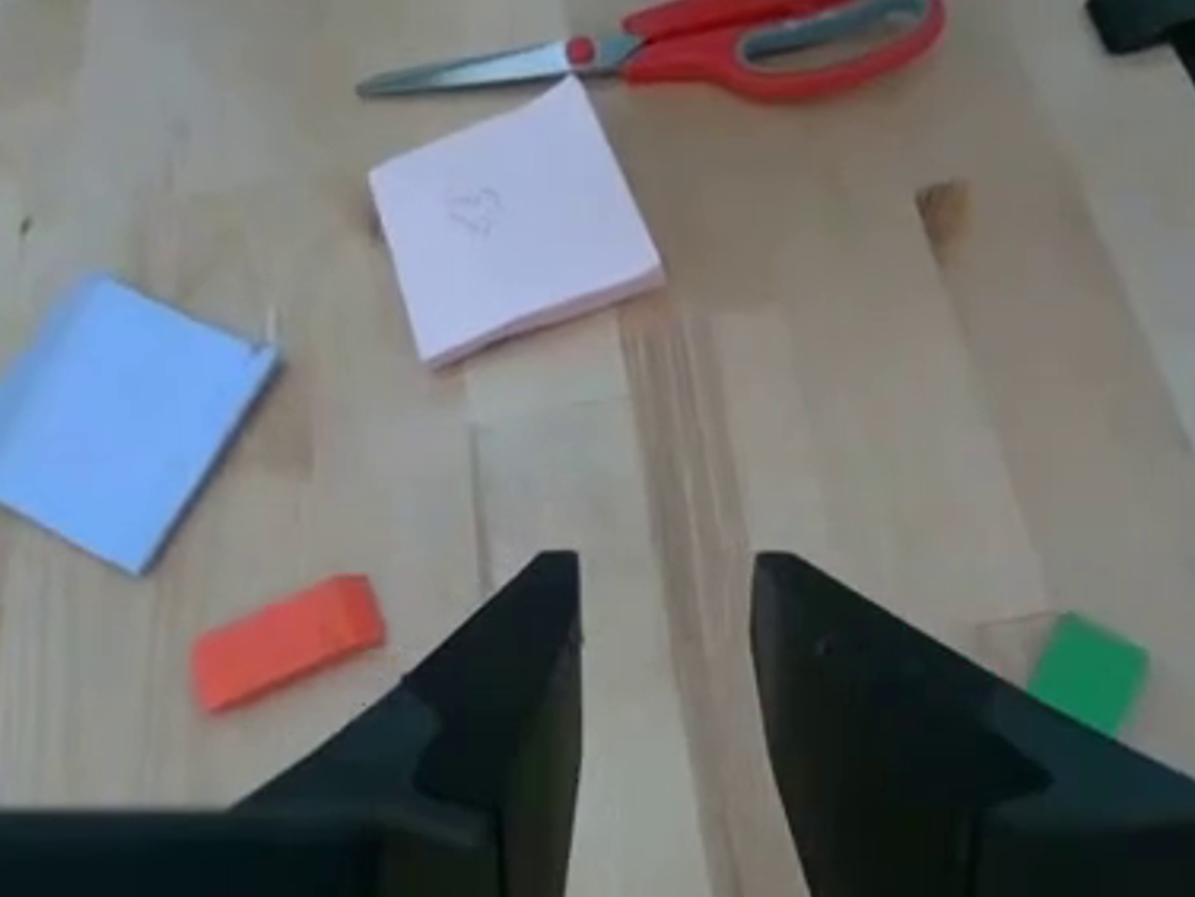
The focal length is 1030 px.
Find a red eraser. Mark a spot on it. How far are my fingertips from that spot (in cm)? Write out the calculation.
Where the fingertips would meet: at (671, 603), depth ≈ 11.0 cm
Red eraser: at (287, 647), depth ≈ 26.8 cm
Ahead = object depth - fingertip depth = 26.8 - 11.0 = 15.8 cm
Right of the fingertips ≈ -8.5 cm
Down from the fingertips ≈ 3.9 cm
Distance = √(ahead² + right² + down²) = √(15.8² + (-8.5)² + 3.9²) = 18.4 cm
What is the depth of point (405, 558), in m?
0.281
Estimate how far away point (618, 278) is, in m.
0.297
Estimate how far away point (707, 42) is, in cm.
33.6
